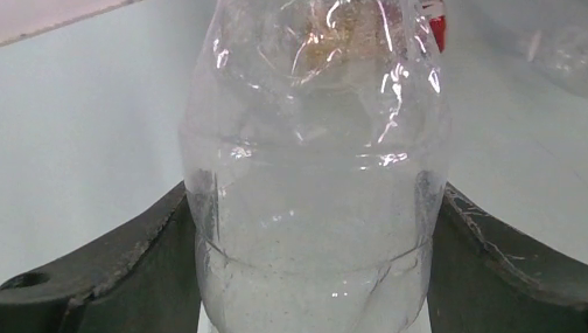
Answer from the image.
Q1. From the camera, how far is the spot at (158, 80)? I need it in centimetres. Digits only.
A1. 54.8

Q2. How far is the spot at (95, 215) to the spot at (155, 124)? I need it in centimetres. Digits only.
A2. 10.6

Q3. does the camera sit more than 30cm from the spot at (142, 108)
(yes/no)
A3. Yes.

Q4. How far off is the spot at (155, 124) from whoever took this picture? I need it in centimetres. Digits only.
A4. 51.5

